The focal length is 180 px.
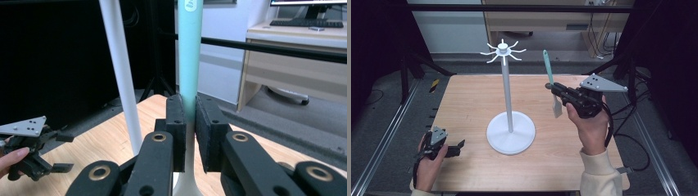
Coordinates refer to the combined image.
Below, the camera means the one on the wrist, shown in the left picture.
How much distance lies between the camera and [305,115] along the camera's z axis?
156.1 cm

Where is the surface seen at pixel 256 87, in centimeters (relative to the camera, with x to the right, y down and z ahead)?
(88.0, -10.6, 187.2)

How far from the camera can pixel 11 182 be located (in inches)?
17.83

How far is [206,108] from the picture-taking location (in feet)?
0.289

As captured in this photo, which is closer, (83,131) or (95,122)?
(83,131)

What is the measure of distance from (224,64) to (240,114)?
475mm

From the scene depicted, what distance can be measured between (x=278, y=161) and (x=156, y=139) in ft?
1.661

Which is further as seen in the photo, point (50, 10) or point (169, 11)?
point (169, 11)

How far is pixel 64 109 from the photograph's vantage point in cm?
142.8

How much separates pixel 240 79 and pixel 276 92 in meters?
0.547

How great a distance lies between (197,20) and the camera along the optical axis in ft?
0.270

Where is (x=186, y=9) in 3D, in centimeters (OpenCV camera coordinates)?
(0.6, -4.0, 8.0)

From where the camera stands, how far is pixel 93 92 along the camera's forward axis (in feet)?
5.182

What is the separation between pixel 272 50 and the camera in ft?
3.337

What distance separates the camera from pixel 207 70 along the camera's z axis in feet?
5.529

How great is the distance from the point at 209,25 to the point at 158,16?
446mm
